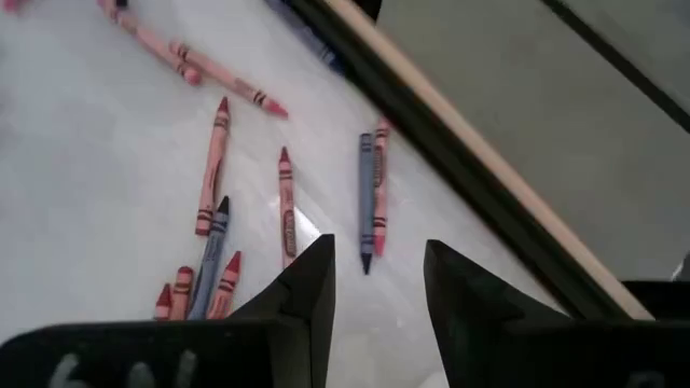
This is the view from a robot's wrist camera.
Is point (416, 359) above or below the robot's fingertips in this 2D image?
Point (416, 359) appears below the robot's fingertips in the 2D image.
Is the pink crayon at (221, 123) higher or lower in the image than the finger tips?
The pink crayon at (221, 123) is higher in the image.
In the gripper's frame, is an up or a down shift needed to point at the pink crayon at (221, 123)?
Move up.
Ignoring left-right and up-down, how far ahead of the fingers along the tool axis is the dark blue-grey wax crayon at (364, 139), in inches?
Roughly 5.2 inches.
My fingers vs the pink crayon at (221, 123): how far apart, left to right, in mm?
About 91 millimeters left, I think.
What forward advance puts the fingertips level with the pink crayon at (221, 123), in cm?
Still 12.9 centimeters.
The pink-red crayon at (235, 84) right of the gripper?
No
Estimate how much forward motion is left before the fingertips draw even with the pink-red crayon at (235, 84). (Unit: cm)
About 14.5 centimeters, forward only.
